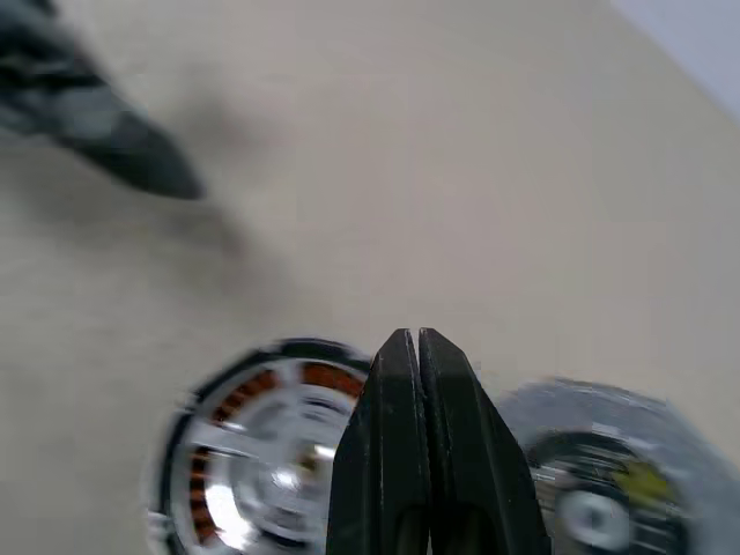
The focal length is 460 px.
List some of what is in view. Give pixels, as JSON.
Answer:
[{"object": "lid", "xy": [601, 468]}]

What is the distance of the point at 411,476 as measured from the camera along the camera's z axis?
62mm

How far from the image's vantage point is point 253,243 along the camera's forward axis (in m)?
0.224

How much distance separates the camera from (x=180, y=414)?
148 mm

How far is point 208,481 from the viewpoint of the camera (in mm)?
135

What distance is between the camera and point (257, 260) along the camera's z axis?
21.8cm

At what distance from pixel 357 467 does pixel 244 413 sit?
0.291 feet

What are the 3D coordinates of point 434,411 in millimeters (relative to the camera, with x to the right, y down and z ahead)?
(11, 21, 72)

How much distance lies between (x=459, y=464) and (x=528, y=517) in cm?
1.1

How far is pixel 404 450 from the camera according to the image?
65 mm

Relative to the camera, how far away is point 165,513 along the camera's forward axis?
13.3 centimetres

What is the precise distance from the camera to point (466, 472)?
0.062m

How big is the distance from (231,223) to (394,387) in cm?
17.4

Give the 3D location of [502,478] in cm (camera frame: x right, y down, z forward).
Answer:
(1.9, 2.8, 6.2)
